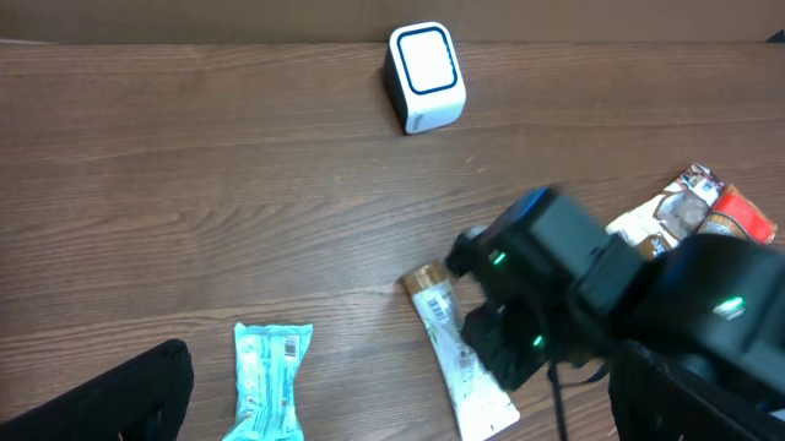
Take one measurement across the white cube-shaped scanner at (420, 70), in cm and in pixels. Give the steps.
True size ≈ 13.9 cm
Edges: (408, 25), (436, 127)
Size in the image = √((436 − 408)² + (127 − 25)²) = 106 px
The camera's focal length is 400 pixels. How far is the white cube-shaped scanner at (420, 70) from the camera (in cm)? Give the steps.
Depth = focal length × true size / size in the image = 400 × 13.9 / 106 = 52.5 cm
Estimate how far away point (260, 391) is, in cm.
42.6
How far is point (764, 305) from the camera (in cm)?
18.5
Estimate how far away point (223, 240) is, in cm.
49.0
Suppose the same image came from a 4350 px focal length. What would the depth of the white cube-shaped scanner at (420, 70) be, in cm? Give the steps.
Depth = focal length × true size / size in the image = 4350 × 13.9 / 106 = 570.4 cm
